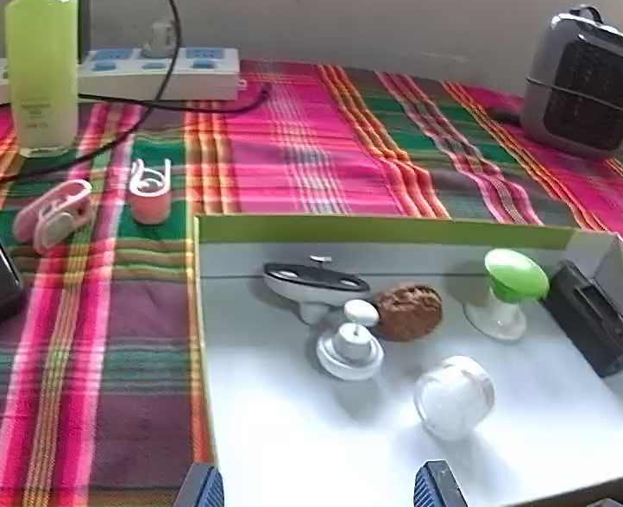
Query: which is nearer, pixel 280,273 or pixel 497,182
Result: Pixel 280,273.
Query: If you measured from the camera, would pixel 524,374 or pixel 412,474 be closer?
Result: Pixel 412,474.
Query: What distance separates pixel 592,161 from the camera?
Result: About 47.6 cm.
Query: what's the real distance pixel 497,182 to pixel 342,219
Result: About 18.1 cm.
Query: Please determine whether pixel 342,219 is closer to the camera than pixel 236,0.
Result: Yes.
